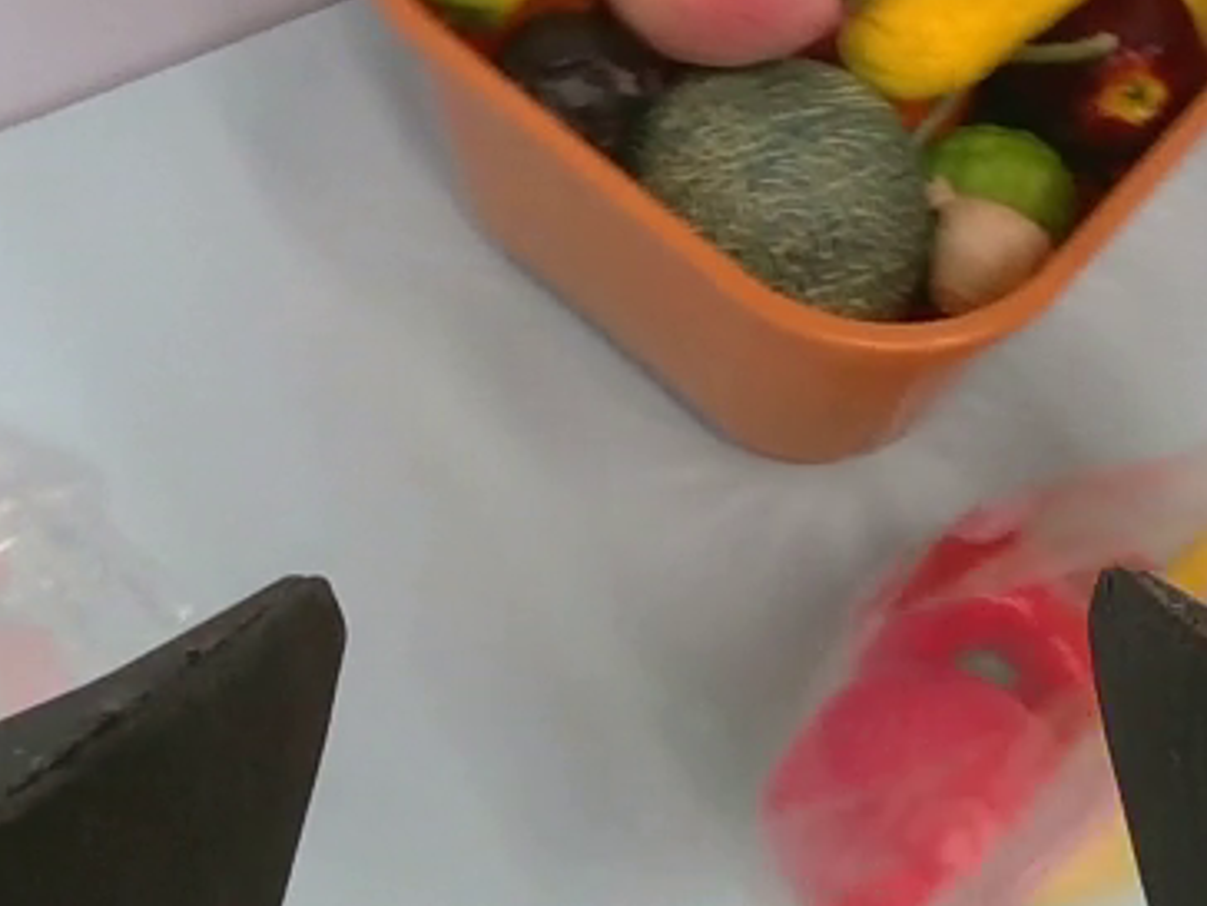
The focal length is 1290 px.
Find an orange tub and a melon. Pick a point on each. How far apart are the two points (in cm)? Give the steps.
Orange tub: pixel (794, 379), depth ~ 42.3 cm
Melon: pixel (787, 164), depth ~ 42.1 cm
Gap in the image plane ~ 7.0 cm
Depth gap = 42.3 - 42.1 = 0.2 cm
Total distance = sqrt(gap in the image plane**2 + depth gap**2) = sqrt(7.0**2 + 0.2**2) = 7.0 cm
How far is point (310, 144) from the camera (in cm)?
57.4
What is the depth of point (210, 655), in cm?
11.5
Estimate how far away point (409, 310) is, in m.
0.55
